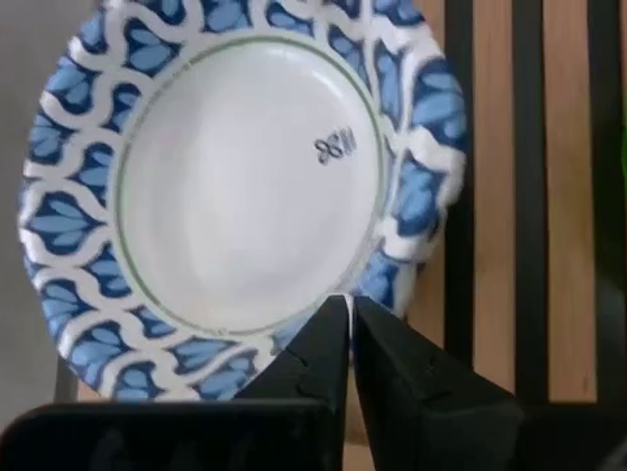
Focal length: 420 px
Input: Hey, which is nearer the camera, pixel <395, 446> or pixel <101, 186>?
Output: Pixel <395, 446>
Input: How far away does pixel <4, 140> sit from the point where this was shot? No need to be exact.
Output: 173cm
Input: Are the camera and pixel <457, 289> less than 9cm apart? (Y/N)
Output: N
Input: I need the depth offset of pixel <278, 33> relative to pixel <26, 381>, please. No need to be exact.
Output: -140cm
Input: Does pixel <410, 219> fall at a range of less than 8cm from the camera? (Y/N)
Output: N
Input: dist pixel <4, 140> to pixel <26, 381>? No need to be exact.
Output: 98cm
